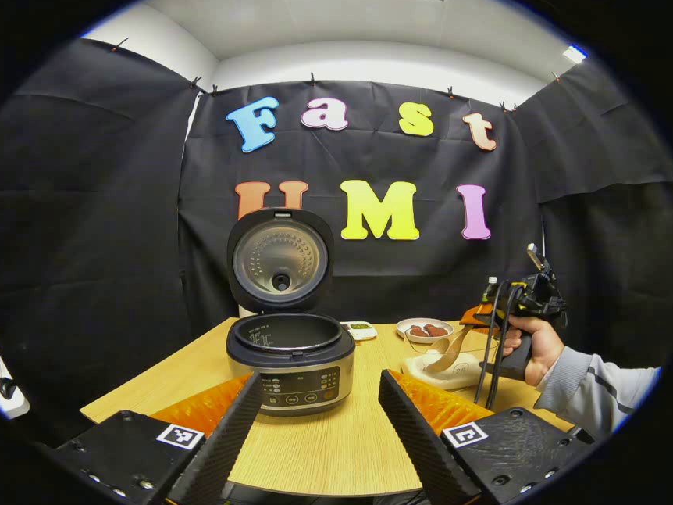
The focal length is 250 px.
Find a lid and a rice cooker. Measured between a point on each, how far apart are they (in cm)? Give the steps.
Lid: pixel (282, 236), depth ≈ 48.2 cm
Rice cooker: pixel (275, 287), depth ≈ 52.1 cm
Difference in the image plane ≈ 11.9 cm
Depth difference = 52.1 - 48.2 = 3.9 cm
Distance = √(difference in the image plane² + depth difference²) = √(11.9² + 3.9²) = 12.5 cm
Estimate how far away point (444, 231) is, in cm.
101.4
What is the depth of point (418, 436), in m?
0.079
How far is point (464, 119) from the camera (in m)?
0.954
